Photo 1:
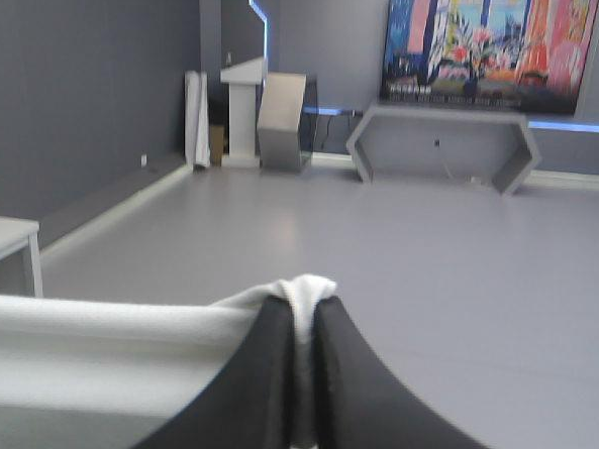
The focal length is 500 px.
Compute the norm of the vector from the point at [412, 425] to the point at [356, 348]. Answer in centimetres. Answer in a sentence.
The point at [412, 425] and the point at [356, 348] sit about 2.6 cm from each other.
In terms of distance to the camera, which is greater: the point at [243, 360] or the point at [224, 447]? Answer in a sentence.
Between the point at [243, 360] and the point at [224, 447], the greater distance from the camera belongs to the point at [243, 360].
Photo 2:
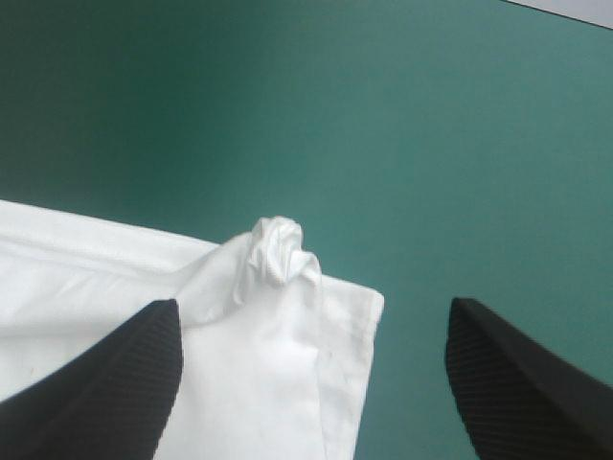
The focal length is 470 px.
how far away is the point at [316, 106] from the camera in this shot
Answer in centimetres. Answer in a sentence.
The distance between the lens and the point at [316, 106] is 32.6 cm.
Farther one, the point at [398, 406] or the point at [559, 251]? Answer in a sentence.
In terms of distance to the camera, between the point at [398, 406] and the point at [559, 251] the larger belongs to the point at [559, 251].
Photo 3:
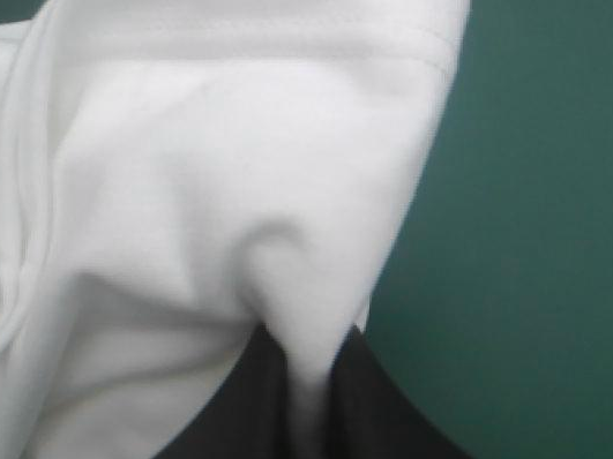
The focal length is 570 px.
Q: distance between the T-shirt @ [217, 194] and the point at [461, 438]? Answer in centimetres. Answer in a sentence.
The distance separating the T-shirt @ [217, 194] and the point at [461, 438] is roughly 13.6 cm.
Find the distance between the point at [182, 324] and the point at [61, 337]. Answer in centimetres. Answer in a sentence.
The distance of the point at [182, 324] from the point at [61, 337] is about 3.1 cm.
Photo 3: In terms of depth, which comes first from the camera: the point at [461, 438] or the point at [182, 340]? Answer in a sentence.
Of the point at [461, 438] and the point at [182, 340], nearest the camera position is the point at [182, 340].
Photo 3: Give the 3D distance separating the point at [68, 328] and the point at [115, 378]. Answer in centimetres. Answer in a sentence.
In the real scene, the point at [68, 328] and the point at [115, 378] are separated by 1.7 cm, point to point.
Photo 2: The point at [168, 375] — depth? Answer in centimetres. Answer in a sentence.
The distance from the camera to the point at [168, 375] is 11.2 cm.
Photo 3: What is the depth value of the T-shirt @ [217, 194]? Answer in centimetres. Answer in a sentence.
The distance from the camera to the T-shirt @ [217, 194] is 11.8 cm.
